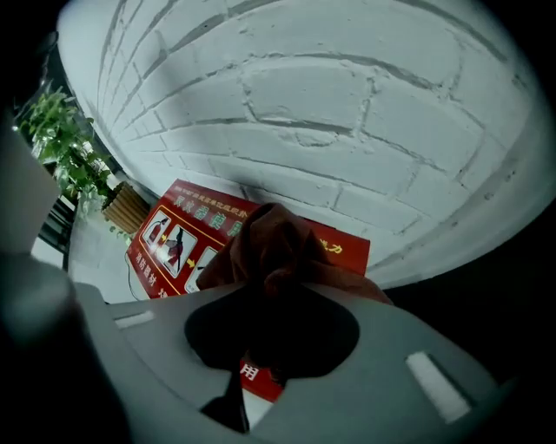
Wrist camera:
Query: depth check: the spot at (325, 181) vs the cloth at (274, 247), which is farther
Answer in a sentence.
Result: In this photo, of the spot at (325, 181) and the cloth at (274, 247), the more distant one is the spot at (325, 181).
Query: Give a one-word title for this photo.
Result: Gripping
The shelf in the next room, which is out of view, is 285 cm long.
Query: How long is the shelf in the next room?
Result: The shelf in the next room is 285 cm long.
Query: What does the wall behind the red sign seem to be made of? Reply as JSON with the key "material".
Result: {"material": "brick"}
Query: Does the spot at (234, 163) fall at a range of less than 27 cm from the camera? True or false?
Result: true
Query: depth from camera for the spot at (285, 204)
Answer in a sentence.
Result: The spot at (285, 204) lies at roughly 24.2 cm from the camera.
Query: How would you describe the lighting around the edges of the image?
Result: Dark, with heavy vignetting
